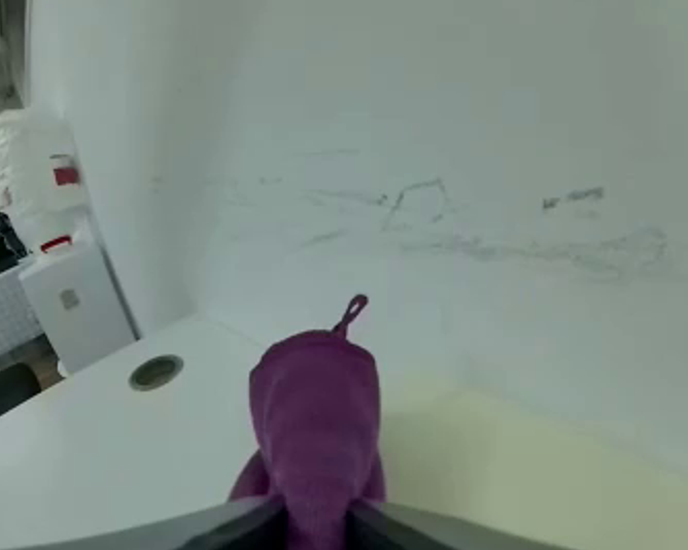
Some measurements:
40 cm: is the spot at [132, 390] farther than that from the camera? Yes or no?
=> no
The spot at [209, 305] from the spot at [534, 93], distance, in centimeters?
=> roughly 42.0 cm
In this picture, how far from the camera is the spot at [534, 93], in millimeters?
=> roughly 121 mm
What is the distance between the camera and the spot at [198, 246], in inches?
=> roughly 14.9 in
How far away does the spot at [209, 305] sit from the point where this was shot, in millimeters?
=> roughly 417 mm
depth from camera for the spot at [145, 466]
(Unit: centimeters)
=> roughly 19.2 cm
